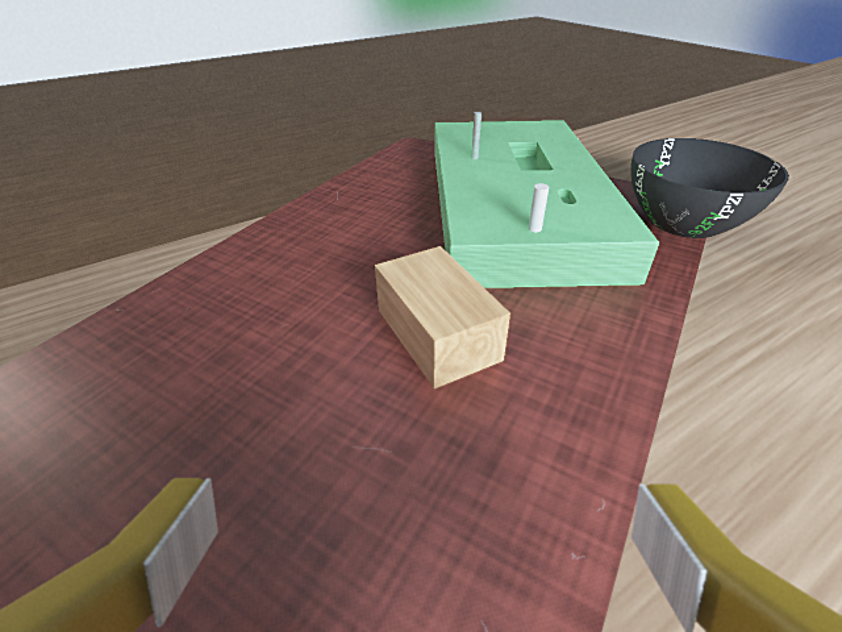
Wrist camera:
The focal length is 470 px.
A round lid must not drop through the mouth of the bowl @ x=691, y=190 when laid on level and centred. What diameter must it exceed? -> 9 centimetres.
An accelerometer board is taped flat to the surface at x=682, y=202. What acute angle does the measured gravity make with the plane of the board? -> 14°.
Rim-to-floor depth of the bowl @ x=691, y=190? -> 4 centimetres.
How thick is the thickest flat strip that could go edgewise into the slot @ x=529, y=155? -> 2 centimetres.
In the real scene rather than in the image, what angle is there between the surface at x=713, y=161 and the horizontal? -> 73°.
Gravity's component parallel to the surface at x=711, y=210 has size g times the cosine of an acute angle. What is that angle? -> 17°.
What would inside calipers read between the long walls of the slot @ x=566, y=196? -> 1 centimetre.
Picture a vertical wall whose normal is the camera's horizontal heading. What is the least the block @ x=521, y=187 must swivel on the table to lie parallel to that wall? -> 89°.
